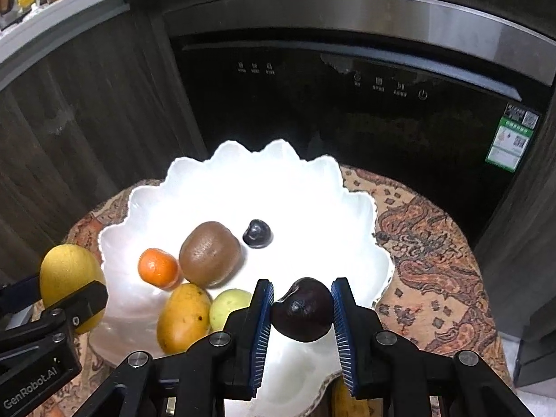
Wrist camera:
Operator: Suppose someone stood far beyond both objects, looking straight back toward the camera. Which would be nearer to them, the kiwi or the dark plum?
Robot: the kiwi
Operator: Would it be correct to say the dark plum sits farther from the lens than the mango?
Robot: no
Operator: Which side edge, right or left, could the mango reach with the shorter sideways trip?
Robot: left
Operator: If the mango is towed to the left on screen, is it being pulled toward the dark plum?
Robot: no
Operator: In a horizontally flipped, selfie-style version of this photo, is the patterned cloth at (427, 246) on the right or left?
Robot: left
Operator: If someone looked at this image through the back of the sheet, on which side of the kiwi would they see the dark plum, right or left?
Robot: left
